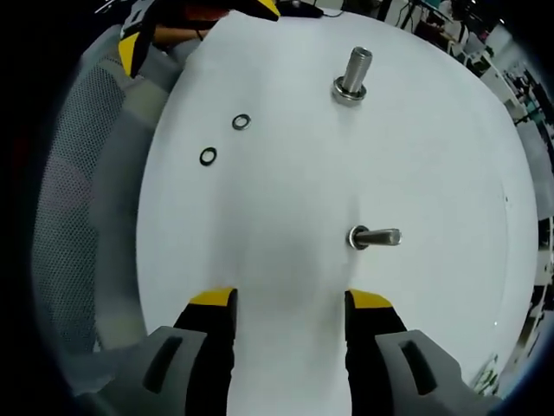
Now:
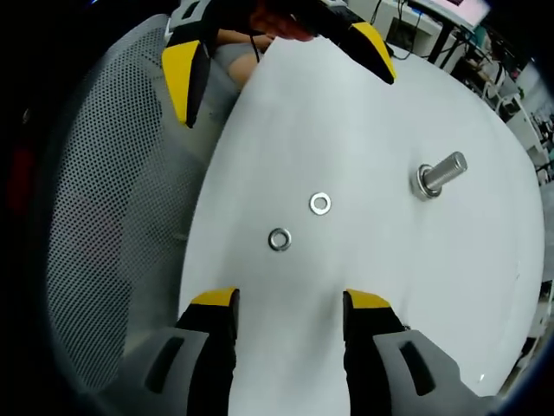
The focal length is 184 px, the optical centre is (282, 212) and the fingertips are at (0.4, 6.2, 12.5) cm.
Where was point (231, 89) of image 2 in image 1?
[175, 68]
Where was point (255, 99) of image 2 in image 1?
[198, 67]
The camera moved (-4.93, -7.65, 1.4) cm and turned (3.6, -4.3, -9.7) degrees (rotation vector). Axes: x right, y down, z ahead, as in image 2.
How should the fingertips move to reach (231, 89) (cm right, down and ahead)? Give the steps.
In image 1: (175, 68)
Lens distortion: too large to triangulate
Estimated depth ~ 19.1 cm
Right of the camera ~ -6.5 cm
Down from the camera ~ -15.7 cm
Offset = (right, down, depth) - fingertips = (-6.5, -15.7, 19.1) - (0.4, 6.2, 12.5) = (-6.9, -21.9, 6.6) cm
Is that point where the fingertips would close? no
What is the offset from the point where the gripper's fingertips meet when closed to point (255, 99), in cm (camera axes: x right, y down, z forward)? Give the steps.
In image 1: (198, 67)
Lens distortion: too large to triangulate
Estimated depth ~ 19.3 cm
Right of the camera ~ -3.3 cm
Down from the camera ~ -13.8 cm
Offset = (right, down, depth) - fingertips = (-3.3, -13.8, 19.3) - (0.4, 6.2, 12.5) = (-3.7, -20.0, 6.8) cm
Is that point where the fingertips would close? no
